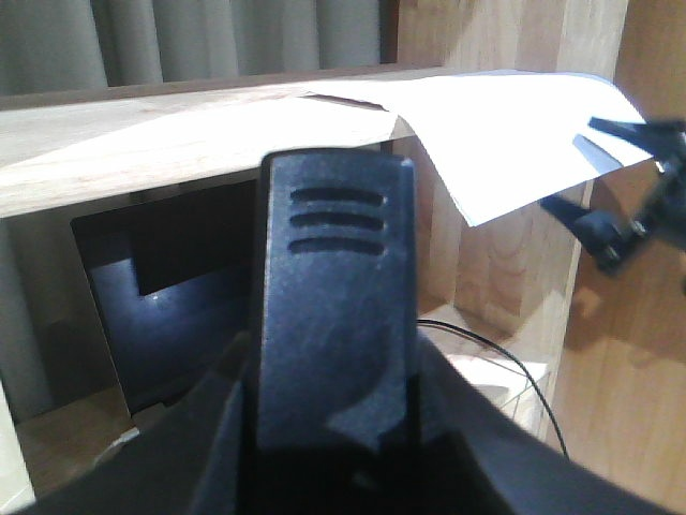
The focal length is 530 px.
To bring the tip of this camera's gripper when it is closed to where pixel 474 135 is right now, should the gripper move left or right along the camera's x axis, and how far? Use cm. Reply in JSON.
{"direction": "right", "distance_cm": 10.3}

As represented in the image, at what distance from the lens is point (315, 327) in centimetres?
9.7

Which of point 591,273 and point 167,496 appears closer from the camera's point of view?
point 167,496

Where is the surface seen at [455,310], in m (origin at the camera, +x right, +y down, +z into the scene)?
(0.180, 0.111, 0.766)

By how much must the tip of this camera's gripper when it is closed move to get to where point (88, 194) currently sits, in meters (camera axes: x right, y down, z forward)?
(-0.115, -0.049, 0.131)

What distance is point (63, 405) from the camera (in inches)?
25.30

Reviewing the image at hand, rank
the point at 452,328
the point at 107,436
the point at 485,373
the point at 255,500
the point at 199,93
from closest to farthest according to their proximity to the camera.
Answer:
the point at 255,500
the point at 199,93
the point at 107,436
the point at 485,373
the point at 452,328

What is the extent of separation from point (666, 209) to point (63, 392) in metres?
0.653

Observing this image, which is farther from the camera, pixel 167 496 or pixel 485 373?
pixel 485 373

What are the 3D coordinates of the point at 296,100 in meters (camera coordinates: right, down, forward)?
(-0.028, -0.108, 0.426)

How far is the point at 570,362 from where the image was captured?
776 mm

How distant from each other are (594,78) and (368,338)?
522 millimetres

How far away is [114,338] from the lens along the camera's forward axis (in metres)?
0.542

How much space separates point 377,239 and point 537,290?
0.615 m

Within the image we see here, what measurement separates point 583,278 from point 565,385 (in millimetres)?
174

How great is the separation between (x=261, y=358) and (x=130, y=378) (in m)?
0.512

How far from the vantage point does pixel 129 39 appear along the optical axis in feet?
1.977

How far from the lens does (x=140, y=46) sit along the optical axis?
0.606m

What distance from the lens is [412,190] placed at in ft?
0.344

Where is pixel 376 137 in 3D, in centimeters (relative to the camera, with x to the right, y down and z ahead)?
(3.1, -6.6, 36.3)

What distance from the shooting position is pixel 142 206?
22.42 inches

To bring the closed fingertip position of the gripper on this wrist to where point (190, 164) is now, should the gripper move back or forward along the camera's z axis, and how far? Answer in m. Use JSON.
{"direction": "forward", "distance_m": 0.158}

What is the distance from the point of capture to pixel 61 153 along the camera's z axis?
0.263 m

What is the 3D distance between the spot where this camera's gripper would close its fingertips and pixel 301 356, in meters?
0.026

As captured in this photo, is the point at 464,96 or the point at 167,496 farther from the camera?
the point at 464,96

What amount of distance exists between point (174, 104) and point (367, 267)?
354 mm

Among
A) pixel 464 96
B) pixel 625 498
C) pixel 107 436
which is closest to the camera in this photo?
pixel 625 498
